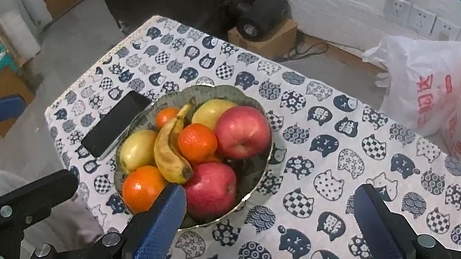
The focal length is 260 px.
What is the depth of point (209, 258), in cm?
29.1
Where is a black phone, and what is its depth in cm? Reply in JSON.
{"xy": [106, 133], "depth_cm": 42.2}
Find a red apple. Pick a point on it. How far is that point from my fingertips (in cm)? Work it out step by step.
Where the fingertips would meet: at (272, 192), depth ~ 12.9 cm
Red apple: at (242, 130), depth ~ 31.4 cm
Ahead = object depth - fingertip depth = 31.4 - 12.9 = 18.5 cm
Right of the fingertips ~ -3.4 cm
Down from the fingertips ~ -2.5 cm
Straight-line distance = sqrt(ahead**2 + right**2 + down**2) = sqrt(18.5**2 + (-3.4)**2 + (-2.5)**2) = 19.0 cm
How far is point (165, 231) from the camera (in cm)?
9.1
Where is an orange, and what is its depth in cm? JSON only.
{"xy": [145, 183], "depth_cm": 29.0}
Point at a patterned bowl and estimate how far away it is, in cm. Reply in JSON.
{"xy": [249, 170], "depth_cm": 34.0}
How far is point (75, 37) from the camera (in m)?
1.433
